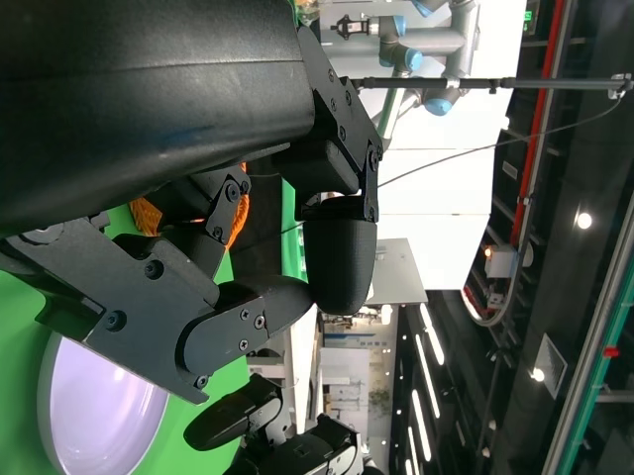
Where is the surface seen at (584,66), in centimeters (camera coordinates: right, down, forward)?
(213.8, -141.4, 314.0)

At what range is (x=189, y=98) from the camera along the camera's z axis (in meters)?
0.066

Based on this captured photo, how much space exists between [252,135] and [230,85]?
0.034 ft

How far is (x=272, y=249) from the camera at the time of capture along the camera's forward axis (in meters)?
1.153

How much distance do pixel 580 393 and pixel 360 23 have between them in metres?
3.646

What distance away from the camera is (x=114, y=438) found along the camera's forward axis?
35.0cm

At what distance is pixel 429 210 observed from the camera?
231.6 centimetres

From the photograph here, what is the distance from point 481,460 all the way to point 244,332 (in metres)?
6.485

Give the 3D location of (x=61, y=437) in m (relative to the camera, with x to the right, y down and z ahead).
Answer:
(-0.196, 0.148, 0.286)

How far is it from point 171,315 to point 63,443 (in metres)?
0.293

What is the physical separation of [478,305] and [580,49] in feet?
11.734

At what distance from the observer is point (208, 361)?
0.092 metres

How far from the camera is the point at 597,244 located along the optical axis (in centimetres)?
351.8

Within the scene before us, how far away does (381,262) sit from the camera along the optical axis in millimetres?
1742

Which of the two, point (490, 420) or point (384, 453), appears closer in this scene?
point (490, 420)

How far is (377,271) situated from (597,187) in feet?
9.882

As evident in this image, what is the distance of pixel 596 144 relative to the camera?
3.539 meters

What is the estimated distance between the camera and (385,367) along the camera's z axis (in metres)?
5.728

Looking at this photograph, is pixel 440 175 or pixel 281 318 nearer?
pixel 281 318

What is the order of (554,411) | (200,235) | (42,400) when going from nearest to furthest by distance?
(200,235) → (42,400) → (554,411)

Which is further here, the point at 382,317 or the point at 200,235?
the point at 382,317

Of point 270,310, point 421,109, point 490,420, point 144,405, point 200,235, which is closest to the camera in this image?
point 270,310

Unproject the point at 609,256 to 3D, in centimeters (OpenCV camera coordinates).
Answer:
(250.8, 15.6, 336.6)
